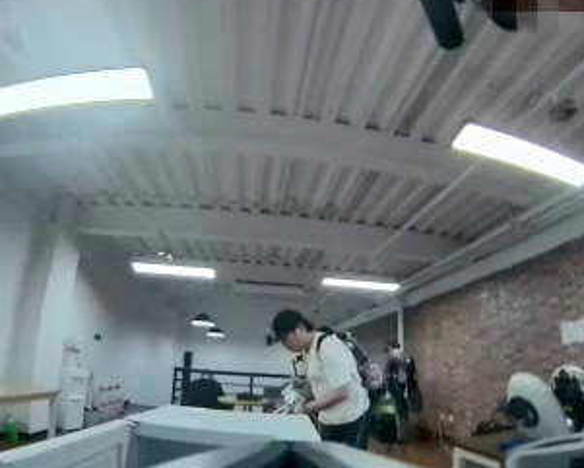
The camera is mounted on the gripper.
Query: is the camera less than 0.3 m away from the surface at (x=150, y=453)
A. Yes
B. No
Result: B
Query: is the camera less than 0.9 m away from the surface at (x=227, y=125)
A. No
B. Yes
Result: A
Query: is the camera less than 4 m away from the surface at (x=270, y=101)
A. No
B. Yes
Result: B
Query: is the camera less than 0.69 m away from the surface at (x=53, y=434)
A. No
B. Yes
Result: A
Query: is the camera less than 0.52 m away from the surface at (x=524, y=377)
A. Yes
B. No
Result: B
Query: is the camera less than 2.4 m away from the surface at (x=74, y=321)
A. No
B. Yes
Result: A
